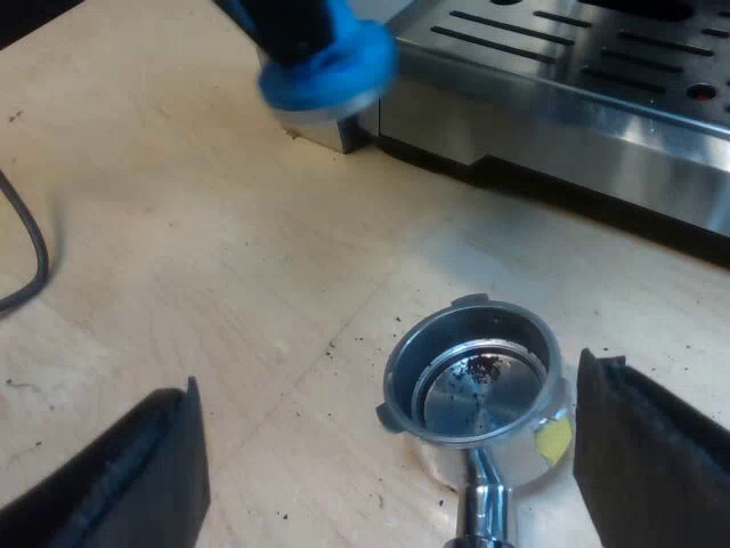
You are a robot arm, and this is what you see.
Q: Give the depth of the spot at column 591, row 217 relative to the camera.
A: Its depth is about 32.7 centimetres.
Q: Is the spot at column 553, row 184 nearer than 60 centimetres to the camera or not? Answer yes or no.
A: Yes
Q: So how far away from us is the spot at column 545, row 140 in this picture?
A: 30.2 centimetres.
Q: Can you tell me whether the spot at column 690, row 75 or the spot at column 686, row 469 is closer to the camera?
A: The spot at column 686, row 469 is nearer.
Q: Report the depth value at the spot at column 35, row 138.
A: 46.9 centimetres or so.
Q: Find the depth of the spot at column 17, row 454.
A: 28.8 centimetres or so.
